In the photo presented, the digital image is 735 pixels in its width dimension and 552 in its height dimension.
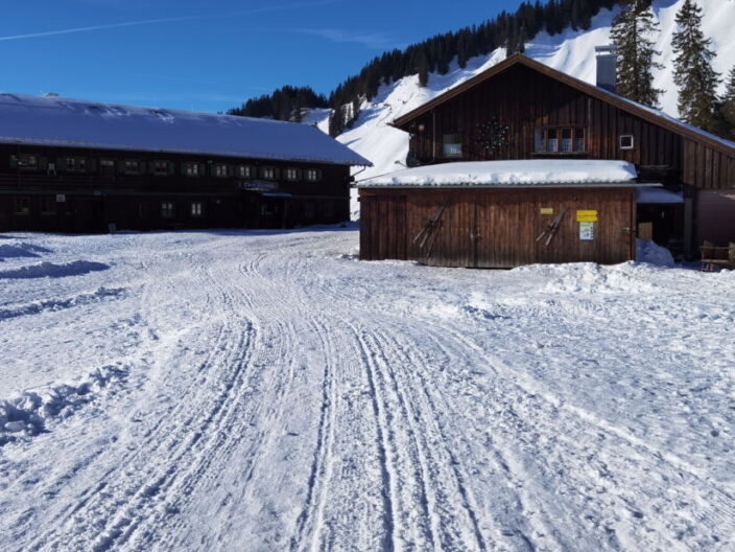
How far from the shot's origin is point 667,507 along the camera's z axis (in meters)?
4.09

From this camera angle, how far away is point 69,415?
19.0 ft

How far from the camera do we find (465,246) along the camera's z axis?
21.2m

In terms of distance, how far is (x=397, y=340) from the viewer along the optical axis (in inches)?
361

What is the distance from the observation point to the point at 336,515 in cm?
394

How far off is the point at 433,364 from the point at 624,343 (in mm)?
3081

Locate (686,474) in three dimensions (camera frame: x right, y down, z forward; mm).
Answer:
(2321, 1435, 4590)

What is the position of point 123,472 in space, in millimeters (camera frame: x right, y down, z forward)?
(-1831, 1463, 4532)

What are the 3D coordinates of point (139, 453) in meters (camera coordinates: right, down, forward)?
(-1.85, 1.43, 4.89)

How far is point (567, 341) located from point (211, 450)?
5.93 meters

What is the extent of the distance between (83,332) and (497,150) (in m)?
19.2

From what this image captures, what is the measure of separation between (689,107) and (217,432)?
49.1 m

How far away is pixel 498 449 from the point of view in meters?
5.07

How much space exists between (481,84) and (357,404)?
2140 centimetres

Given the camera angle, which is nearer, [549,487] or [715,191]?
[549,487]

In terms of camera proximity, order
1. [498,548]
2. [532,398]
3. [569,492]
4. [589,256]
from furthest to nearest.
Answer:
[589,256] → [532,398] → [569,492] → [498,548]

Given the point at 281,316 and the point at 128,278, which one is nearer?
the point at 281,316

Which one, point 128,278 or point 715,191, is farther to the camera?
point 715,191

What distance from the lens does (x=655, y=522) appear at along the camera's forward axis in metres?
3.90

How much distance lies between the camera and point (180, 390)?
6590 mm

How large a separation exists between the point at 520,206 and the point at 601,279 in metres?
5.53

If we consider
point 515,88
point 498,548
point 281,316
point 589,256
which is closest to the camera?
point 498,548

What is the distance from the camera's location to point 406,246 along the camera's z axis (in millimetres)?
21958
